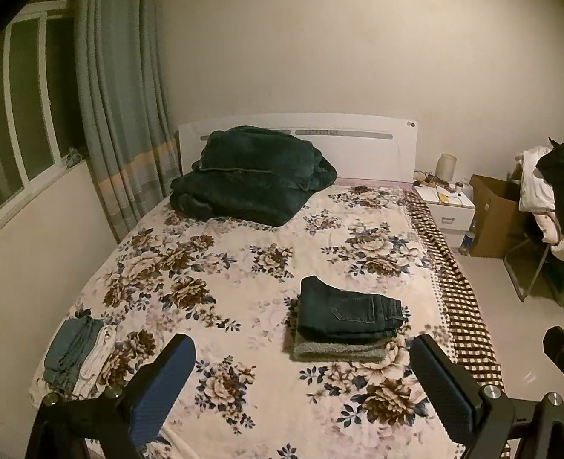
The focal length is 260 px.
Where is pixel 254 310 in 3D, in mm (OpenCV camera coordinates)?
(-101, 286, 890)

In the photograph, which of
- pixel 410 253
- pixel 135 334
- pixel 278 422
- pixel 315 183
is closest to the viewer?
pixel 278 422

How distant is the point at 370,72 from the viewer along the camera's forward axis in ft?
5.24

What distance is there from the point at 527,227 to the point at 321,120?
75.42 inches

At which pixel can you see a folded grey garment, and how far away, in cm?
(338, 350), 66.0 cm

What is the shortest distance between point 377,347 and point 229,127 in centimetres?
181.0

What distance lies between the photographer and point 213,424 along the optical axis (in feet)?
1.78

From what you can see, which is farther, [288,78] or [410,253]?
[288,78]

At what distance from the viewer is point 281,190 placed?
4.778ft

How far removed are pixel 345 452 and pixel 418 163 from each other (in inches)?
81.03

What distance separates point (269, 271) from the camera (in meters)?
1.06

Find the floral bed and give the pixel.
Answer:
(231, 268)

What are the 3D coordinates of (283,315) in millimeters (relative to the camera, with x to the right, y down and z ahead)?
(4, 294, 864)

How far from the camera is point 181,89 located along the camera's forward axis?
182.9 centimetres

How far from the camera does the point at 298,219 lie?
1404mm

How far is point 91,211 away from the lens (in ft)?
4.26

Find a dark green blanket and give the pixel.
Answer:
[253,179]

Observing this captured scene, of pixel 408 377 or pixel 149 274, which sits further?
pixel 149 274

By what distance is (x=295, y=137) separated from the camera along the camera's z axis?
173.2 cm

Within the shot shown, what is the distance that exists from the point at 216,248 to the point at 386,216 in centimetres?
94.5

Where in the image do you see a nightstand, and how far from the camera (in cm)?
(449, 209), 163.3 cm
